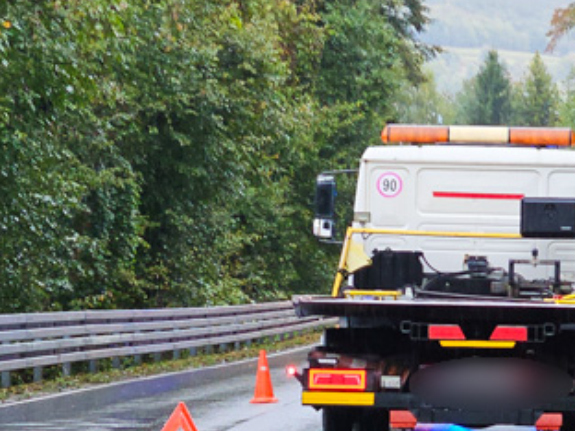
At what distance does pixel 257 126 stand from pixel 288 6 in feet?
21.0

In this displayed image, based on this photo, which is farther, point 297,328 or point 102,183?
point 297,328

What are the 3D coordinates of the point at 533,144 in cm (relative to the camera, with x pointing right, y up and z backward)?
(235, 68, -1629)

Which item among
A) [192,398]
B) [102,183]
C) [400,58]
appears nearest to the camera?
[192,398]

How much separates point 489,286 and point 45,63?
9524 mm

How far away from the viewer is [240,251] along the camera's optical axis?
4876 centimetres

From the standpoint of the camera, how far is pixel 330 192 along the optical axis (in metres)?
15.7

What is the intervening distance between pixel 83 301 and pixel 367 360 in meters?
21.6

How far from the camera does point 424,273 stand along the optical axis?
586 inches

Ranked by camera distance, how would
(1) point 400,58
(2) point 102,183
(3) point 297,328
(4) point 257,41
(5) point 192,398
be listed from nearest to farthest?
(5) point 192,398, (2) point 102,183, (4) point 257,41, (3) point 297,328, (1) point 400,58

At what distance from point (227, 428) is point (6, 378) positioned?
21.4 feet

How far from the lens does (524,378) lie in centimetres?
1301

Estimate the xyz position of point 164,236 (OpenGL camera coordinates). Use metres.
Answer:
(-2.83, -0.49, -38.50)

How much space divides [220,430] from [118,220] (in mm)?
17734

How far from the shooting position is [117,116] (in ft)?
107

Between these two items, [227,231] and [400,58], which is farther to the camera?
[400,58]

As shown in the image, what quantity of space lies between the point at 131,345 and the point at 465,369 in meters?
16.7

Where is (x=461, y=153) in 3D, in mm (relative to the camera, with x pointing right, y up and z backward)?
(1591, 563, -15529)

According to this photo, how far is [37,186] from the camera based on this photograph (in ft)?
81.2

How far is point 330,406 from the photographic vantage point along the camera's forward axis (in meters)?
13.5

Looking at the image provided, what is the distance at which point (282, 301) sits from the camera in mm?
46952

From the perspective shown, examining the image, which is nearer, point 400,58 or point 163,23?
point 163,23

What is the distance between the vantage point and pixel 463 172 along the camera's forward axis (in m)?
15.4
